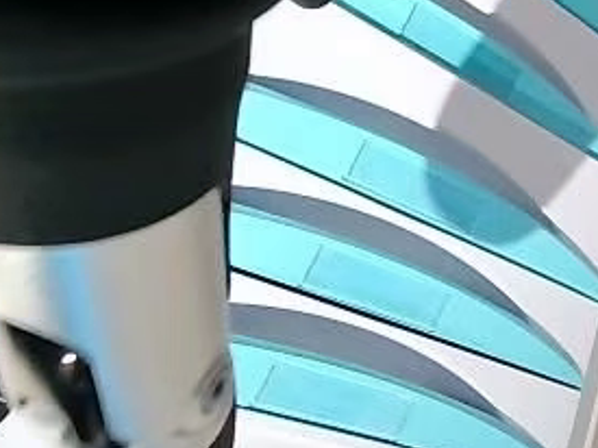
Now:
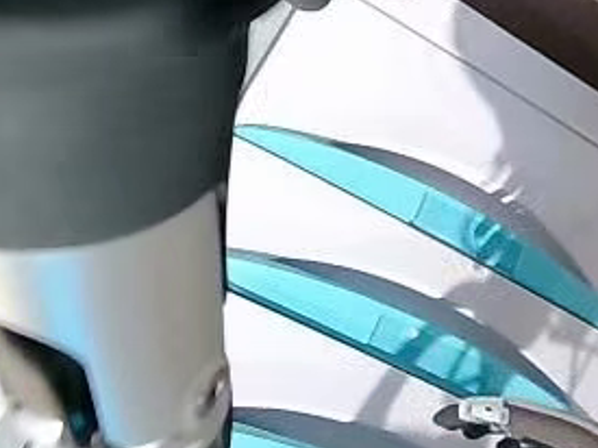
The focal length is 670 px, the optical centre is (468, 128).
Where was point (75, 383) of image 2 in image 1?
on the gripper
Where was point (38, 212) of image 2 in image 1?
on the gripper
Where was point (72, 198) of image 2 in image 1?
on the gripper
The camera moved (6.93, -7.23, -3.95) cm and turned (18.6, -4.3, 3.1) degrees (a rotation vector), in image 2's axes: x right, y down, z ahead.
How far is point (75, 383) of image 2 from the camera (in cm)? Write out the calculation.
Same point in image 1: it moves with the camera, so can't triangulate
Estimated depth ≈ 6.5 cm
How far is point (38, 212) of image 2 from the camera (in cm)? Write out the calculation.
Same point in image 1: it moves with the camera, so can't triangulate
Estimated depth ≈ 5.4 cm
